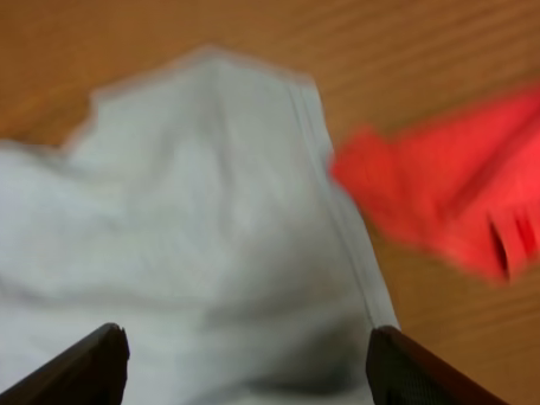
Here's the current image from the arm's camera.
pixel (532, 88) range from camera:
8.4 inches
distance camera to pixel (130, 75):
8.8 inches
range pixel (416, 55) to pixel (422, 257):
4.4 inches
